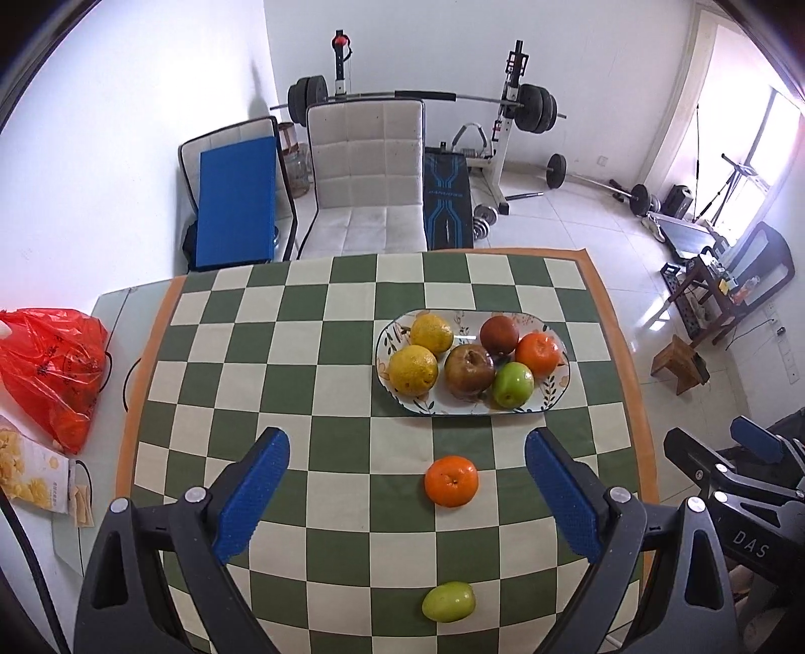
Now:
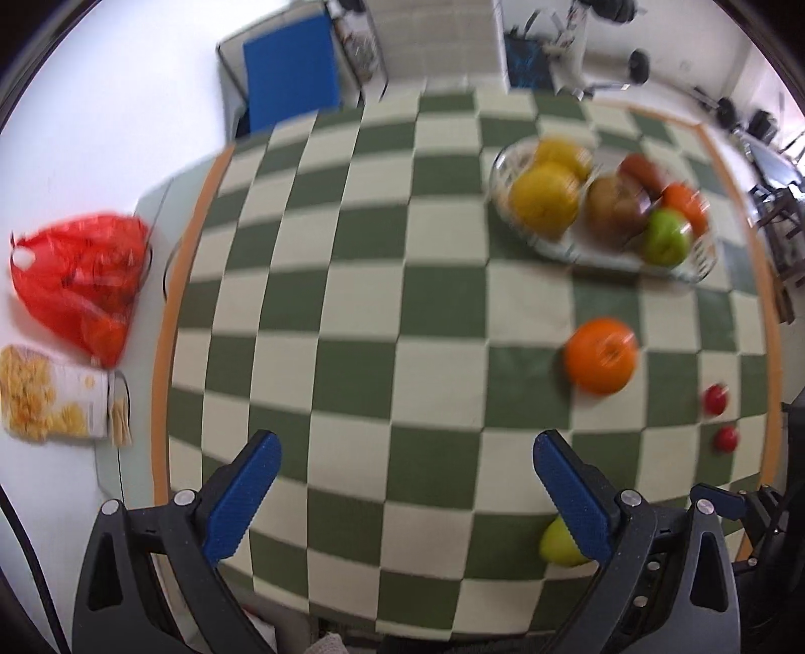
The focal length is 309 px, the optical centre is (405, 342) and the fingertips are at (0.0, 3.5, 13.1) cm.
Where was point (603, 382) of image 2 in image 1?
[449, 500]
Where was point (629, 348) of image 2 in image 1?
[468, 476]
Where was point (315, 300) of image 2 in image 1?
[249, 437]
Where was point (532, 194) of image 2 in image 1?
[402, 368]
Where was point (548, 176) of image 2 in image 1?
[414, 353]
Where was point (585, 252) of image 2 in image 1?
[442, 406]
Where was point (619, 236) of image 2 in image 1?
[470, 392]
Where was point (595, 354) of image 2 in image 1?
[442, 481]
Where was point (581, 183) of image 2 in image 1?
[441, 354]
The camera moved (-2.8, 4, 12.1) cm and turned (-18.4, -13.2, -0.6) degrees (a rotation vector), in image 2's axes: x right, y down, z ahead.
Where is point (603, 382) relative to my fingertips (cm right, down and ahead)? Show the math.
Same point in image 1: (449, 500)
Lens distortion: too large to triangulate
Depth ~ 19.0 cm
Right of the camera ~ 14.4 cm
Down from the camera ~ 2.9 cm
Offset = (right, down, depth) - fingertips = (14.4, 2.9, 19.0) - (0.0, 3.5, 13.1) = (14.4, -0.6, 5.9) cm
Between the fingers? no
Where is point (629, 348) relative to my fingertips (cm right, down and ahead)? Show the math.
Same point in image 1: (468, 476)
Lens distortion: too large to triangulate
Depth ~ 18.7 cm
Right of the camera ~ 16.7 cm
Down from the camera ~ 0.5 cm
Offset = (right, down, depth) - fingertips = (16.7, 0.5, 18.7) - (0.0, 3.5, 13.1) = (16.7, -3.0, 5.6) cm
Between the fingers? no
